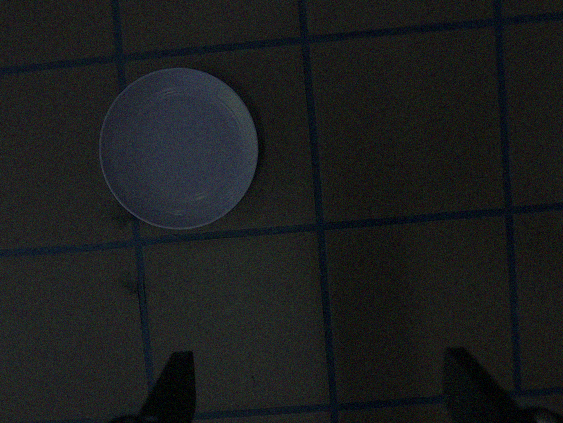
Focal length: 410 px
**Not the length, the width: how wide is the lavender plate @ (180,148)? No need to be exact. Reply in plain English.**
I'd say 20 cm.

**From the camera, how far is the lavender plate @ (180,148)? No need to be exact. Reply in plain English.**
Somewhere near 52 cm.

